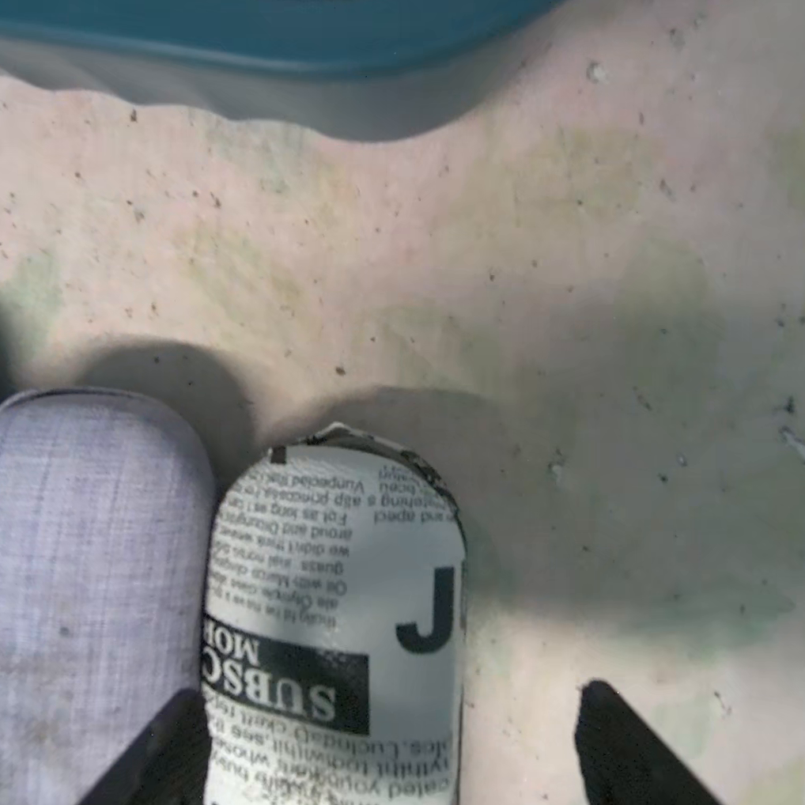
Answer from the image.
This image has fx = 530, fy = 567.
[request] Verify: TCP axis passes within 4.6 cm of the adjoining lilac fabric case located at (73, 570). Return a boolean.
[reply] false
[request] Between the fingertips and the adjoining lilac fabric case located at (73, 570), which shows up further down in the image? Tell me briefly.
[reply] The fingertips are further down in the image.
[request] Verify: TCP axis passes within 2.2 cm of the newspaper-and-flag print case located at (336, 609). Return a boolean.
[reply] true
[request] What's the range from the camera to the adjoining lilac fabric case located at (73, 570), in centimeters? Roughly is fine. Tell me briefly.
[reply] 12 cm from the camera.
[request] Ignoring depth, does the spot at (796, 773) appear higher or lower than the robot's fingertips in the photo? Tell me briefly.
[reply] The spot at (796, 773) is lower in the photo.
